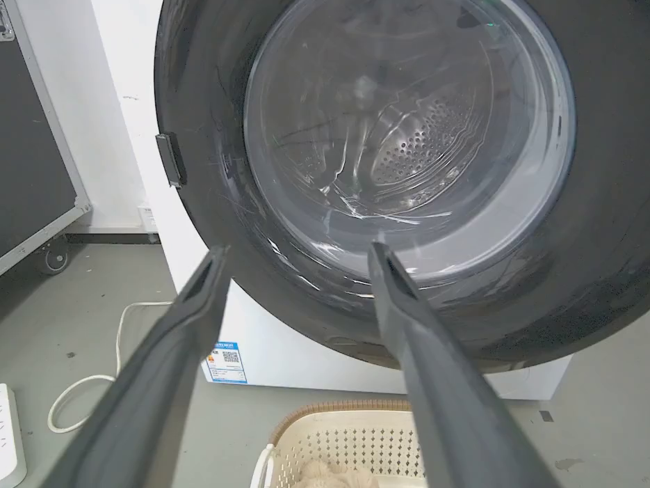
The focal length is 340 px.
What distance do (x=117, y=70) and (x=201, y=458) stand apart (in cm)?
57.7

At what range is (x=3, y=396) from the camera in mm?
625

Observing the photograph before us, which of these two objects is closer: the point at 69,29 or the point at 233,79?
the point at 233,79

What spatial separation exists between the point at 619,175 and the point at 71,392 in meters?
0.937

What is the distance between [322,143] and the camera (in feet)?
1.386

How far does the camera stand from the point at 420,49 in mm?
361

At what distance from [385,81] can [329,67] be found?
6.5cm

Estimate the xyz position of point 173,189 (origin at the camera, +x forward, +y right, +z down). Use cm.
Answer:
(42.3, -19.4, -6.9)

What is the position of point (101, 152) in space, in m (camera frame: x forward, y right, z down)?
(1.003, -0.693, -0.282)

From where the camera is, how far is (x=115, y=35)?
34.0cm

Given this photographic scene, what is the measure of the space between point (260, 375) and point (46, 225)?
2.690 ft

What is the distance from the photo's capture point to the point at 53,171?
3.131 ft

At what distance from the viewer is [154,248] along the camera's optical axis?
3.691 ft

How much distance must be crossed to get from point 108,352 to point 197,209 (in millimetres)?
559

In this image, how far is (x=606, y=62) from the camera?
11.58 inches

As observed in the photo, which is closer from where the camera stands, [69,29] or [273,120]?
[273,120]

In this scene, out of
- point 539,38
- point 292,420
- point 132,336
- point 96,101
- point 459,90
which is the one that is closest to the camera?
point 539,38

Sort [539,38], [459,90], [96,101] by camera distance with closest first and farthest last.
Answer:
[539,38]
[459,90]
[96,101]

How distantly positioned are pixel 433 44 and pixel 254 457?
63.2 centimetres

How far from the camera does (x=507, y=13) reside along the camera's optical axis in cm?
32.1

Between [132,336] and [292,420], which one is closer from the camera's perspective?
[292,420]

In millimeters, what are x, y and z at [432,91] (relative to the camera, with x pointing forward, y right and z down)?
(383, 120, -172)

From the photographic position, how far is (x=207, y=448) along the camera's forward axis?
560 mm
